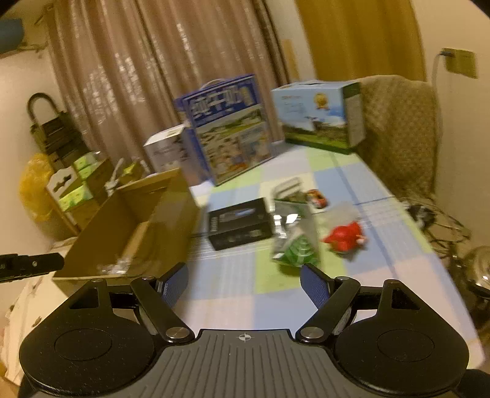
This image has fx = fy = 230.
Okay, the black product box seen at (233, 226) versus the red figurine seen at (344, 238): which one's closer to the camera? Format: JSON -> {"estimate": "red figurine"}
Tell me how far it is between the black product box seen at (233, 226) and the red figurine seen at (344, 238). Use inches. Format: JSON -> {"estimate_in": 8.1}
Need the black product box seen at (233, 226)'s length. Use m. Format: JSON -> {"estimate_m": 0.124}
